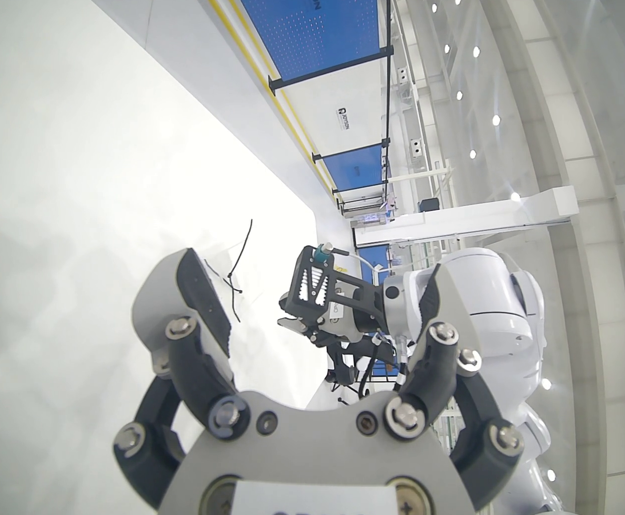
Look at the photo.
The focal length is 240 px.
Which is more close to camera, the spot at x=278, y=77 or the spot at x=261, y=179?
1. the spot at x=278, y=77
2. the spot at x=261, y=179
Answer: 2.
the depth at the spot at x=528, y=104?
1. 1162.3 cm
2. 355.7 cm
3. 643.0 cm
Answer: 2.
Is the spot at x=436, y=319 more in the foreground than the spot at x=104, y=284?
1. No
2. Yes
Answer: 2.
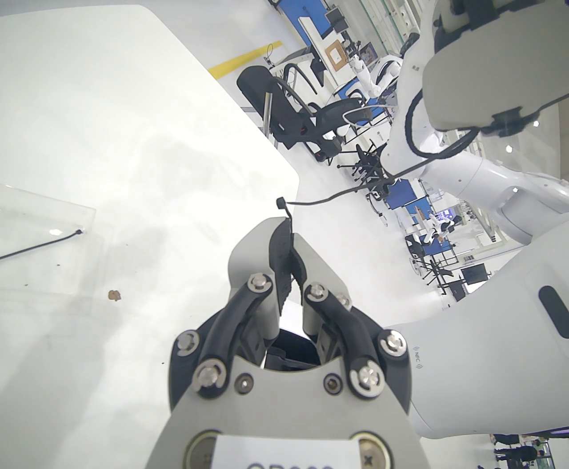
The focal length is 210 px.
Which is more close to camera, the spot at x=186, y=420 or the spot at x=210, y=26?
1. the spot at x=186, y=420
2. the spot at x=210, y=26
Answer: 1.
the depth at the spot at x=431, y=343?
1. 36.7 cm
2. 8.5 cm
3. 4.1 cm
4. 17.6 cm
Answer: 1.
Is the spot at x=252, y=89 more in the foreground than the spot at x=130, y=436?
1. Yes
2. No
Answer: 2.
